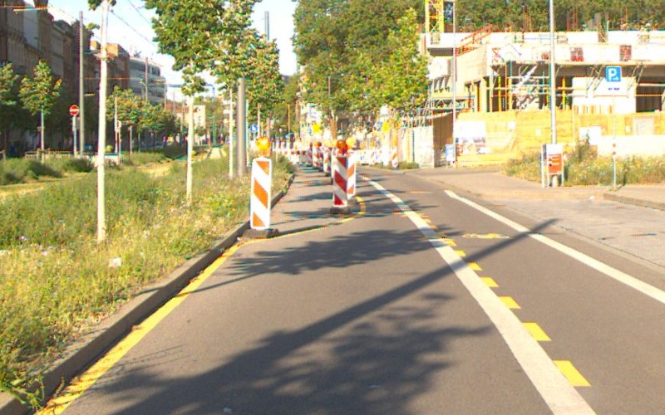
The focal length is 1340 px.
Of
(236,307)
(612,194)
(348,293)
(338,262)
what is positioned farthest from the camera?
(612,194)

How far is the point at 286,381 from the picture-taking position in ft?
28.5

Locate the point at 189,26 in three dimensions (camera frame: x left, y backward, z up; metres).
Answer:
(2.89, -27.58, 3.53)

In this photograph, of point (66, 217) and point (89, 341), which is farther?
point (66, 217)

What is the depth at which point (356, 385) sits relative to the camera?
28.1 feet

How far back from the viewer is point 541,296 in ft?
43.5

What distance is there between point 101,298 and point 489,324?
3385 millimetres

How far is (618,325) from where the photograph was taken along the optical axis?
11.2 meters

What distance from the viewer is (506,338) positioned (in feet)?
34.6

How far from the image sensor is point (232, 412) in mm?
7627

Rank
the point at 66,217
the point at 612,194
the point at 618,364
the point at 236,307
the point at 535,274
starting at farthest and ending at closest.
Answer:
the point at 612,194 > the point at 66,217 > the point at 535,274 > the point at 236,307 > the point at 618,364

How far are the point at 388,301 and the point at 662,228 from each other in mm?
11559

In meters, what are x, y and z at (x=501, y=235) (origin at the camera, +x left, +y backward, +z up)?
(-2.87, -22.66, -0.45)

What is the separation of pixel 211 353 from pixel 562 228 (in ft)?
50.9

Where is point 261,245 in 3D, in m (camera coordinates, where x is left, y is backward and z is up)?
(1.03, -19.89, -0.52)

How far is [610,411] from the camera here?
7906 millimetres

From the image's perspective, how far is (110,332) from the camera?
1018 cm

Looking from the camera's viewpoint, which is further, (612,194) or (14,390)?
(612,194)

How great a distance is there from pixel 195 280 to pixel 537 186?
27811 mm

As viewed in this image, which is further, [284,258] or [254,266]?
[284,258]

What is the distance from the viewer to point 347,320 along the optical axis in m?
11.4

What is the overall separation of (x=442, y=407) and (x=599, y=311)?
15.3 feet

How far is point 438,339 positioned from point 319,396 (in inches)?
97.5
